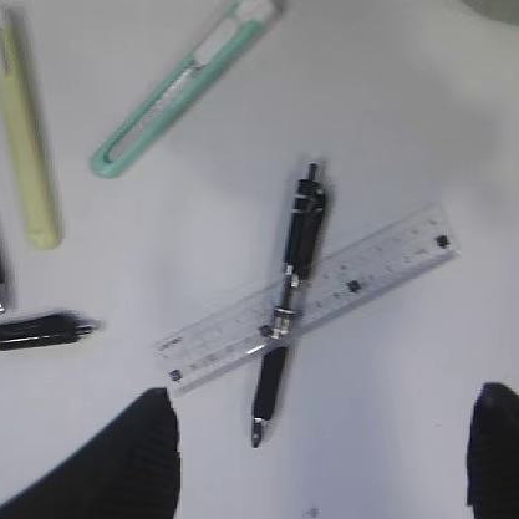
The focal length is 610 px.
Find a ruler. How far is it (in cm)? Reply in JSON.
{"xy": [417, 243], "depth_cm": 30.4}
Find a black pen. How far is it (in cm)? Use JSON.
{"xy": [310, 199], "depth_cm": 30.2}
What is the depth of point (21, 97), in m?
0.326
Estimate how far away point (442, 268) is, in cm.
30.5
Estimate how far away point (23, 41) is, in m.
0.329
